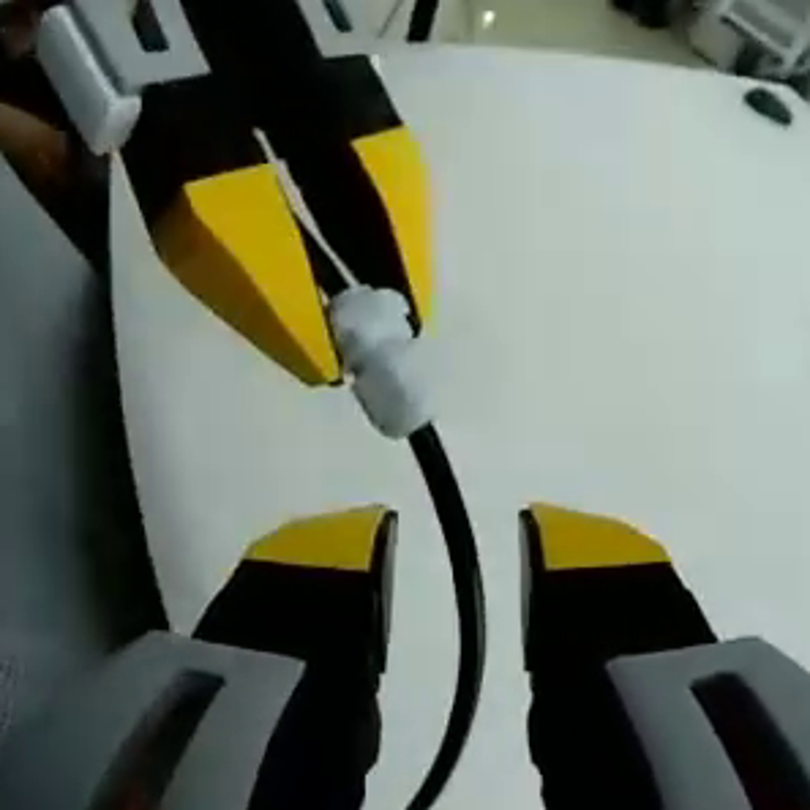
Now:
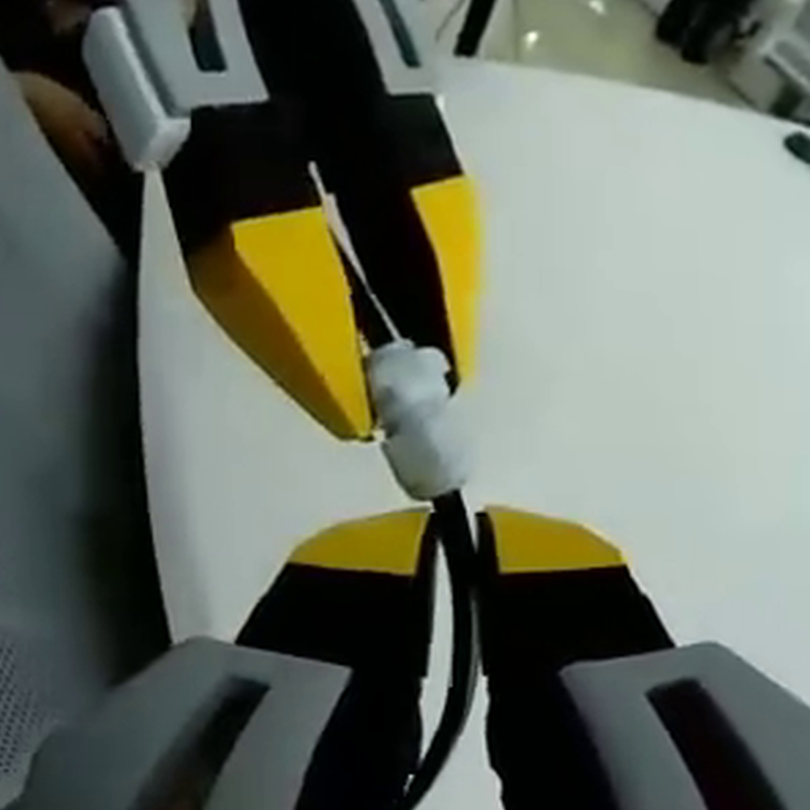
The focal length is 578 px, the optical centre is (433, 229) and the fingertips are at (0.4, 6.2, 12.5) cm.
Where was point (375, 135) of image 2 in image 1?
[314, 95]
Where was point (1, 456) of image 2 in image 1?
out of view
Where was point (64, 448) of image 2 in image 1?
[52, 466]
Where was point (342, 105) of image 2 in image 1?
[280, 71]
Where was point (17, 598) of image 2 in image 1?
[19, 611]
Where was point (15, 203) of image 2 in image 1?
out of view
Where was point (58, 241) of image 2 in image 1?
[28, 253]
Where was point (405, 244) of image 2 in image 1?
[352, 193]
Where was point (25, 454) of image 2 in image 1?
[16, 473]
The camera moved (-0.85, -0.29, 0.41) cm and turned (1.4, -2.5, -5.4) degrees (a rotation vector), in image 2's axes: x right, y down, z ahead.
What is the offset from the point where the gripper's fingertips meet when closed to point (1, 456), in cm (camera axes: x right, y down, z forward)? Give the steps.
Same point in image 1: out of view, so can't triangulate
Depth ~ 18.3 cm
Right of the camera ~ -18.6 cm
Down from the camera ~ 9.8 cm
From the fingertips = (right, down, depth) - fingertips = (-18.6, 9.8, 18.3) - (0.4, 6.2, 12.5) = (-19.0, 3.6, 5.8) cm
Would the fingertips close on that exact spot? no
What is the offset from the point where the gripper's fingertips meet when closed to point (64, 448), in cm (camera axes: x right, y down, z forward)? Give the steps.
Same point in image 1: (52, 466)
Lens distortion: too large to triangulate
Depth ~ 22.5 cm
Right of the camera ~ -18.0 cm
Down from the camera ~ 10.7 cm
From the fingertips = (right, down, depth) - fingertips = (-18.0, 10.7, 22.5) - (0.4, 6.2, 12.5) = (-18.4, 4.5, 10.0) cm
Would the fingertips close on that exact spot? no
